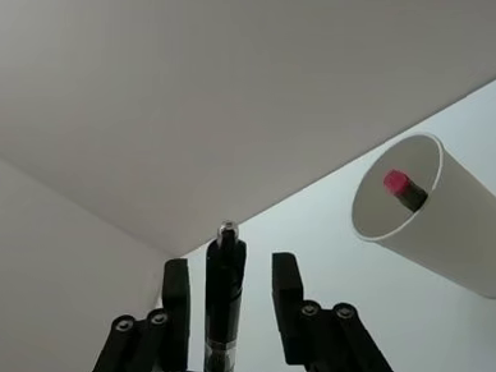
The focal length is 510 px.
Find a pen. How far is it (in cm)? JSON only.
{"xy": [224, 304], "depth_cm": 16.2}
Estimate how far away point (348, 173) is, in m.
0.648
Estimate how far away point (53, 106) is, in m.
0.784
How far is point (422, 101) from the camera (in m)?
0.564
